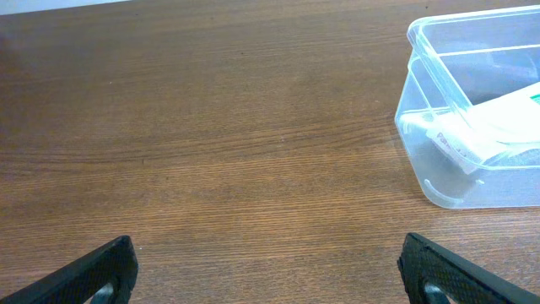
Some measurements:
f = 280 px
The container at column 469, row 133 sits 14.5 cm from the gripper's fingertips.
